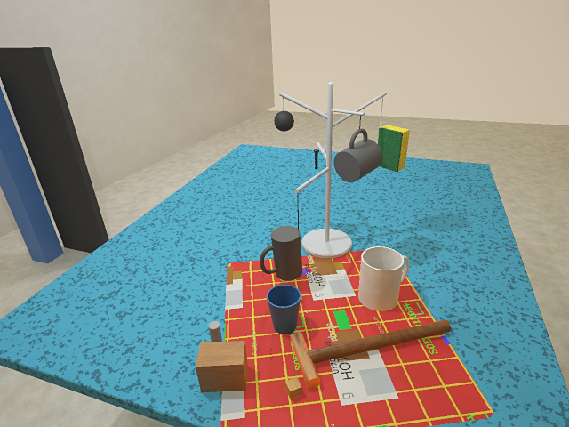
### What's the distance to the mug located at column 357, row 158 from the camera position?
81.9 cm

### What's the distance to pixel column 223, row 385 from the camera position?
65.2 cm

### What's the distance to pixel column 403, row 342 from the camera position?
72.9 cm

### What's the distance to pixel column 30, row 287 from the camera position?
201.3 cm

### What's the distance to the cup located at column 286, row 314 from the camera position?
73.3 cm

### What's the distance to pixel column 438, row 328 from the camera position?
74.2 cm

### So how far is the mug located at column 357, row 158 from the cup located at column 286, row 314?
36.5 cm

